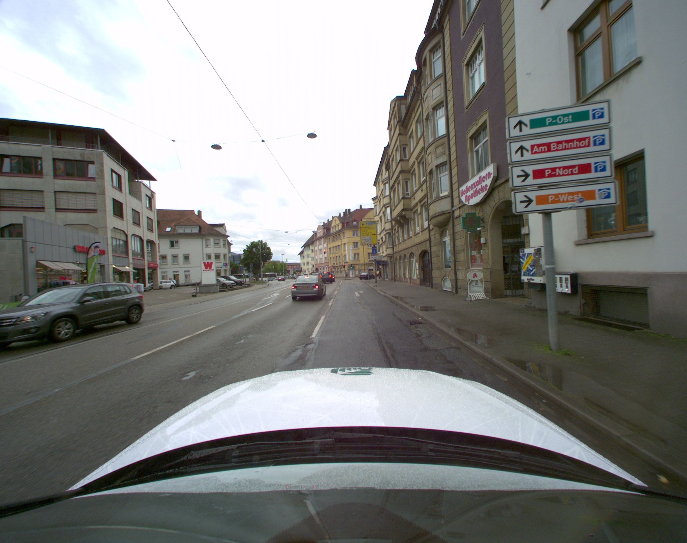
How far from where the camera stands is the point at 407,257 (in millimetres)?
24662

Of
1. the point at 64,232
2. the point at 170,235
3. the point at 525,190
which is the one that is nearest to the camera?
the point at 525,190

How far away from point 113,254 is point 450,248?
31915mm

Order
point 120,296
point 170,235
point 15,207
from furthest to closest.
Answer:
point 170,235 → point 15,207 → point 120,296

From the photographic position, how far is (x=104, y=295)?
8.97 m

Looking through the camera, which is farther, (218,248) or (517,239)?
(218,248)

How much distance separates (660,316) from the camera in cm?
475

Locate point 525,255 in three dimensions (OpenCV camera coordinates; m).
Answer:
(5.31, -0.41, 7.70)

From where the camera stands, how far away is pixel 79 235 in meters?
21.1

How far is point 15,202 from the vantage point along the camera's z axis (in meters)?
23.0

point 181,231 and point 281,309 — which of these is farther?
point 181,231

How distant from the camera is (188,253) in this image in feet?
183

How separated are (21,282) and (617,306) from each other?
28542mm

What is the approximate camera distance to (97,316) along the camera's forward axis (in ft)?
27.1

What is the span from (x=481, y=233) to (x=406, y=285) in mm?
12308

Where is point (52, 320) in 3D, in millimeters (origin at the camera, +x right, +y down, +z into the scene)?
(-8022, 1343, 6977)

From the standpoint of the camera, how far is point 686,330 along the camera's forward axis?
441 cm

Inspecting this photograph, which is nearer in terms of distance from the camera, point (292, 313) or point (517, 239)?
point (292, 313)

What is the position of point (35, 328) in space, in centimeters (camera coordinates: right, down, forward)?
(-823, 151, 676)

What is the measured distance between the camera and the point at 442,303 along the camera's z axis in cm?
1052

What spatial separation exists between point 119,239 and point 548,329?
120ft

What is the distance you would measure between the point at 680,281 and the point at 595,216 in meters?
2.53

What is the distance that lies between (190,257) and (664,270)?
65.0 meters
